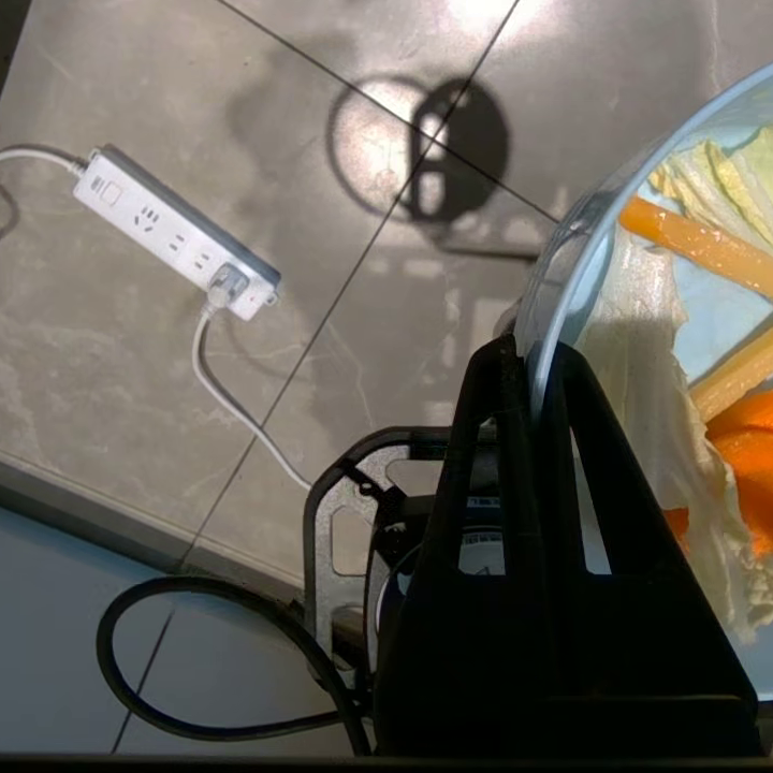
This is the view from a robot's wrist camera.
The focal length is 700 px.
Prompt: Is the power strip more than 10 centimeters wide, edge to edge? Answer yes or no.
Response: no

